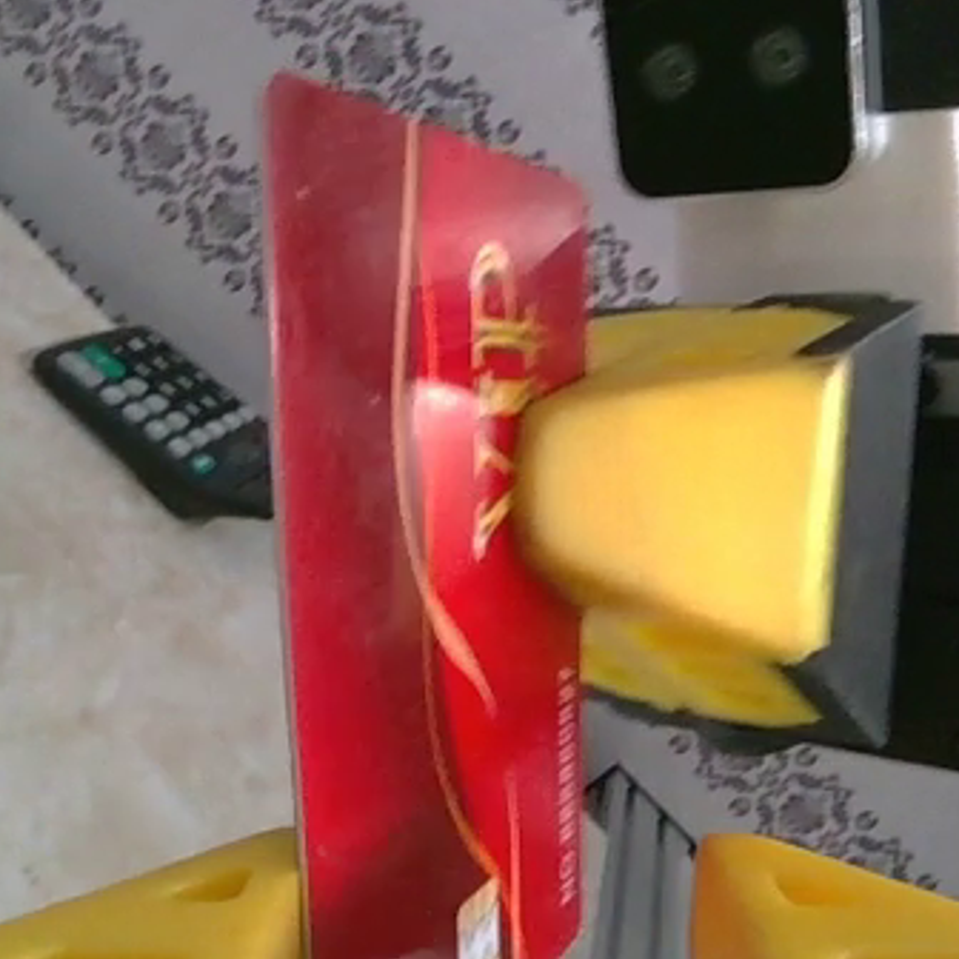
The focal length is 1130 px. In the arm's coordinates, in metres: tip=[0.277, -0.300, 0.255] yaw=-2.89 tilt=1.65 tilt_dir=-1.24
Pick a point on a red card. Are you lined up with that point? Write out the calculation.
Red card: at (415, 643)
Spot straight below the gripper: (441, 947)
Gap right in the image ≈ -0.020 m
Gap up in the image ≈ 0.007 m
Image right, in the arm's axes = (cos(yaw), sin(yaw)) = (cos(-2.89), sin(-2.89)) = (-0.969, -0.249)
Image up, in the arm's axes = (-sin(yaw), cos(yaw)) = (0.249, -0.969)
Move = gap right × image right + gap up × image up = -0.020 × (-0.969, -0.249) + 0.007 × (0.249, -0.969) = (0.021, -0.002) m
New position = tip + move = (0.277, -0.300) + (0.021, -0.002) = (0.298, -0.302) m
Distance to move = √(0.021² + (-0.002)²) = 0.021 m
Lined up (within 0.02 m)? 0.021 ≥ 0.02, so no
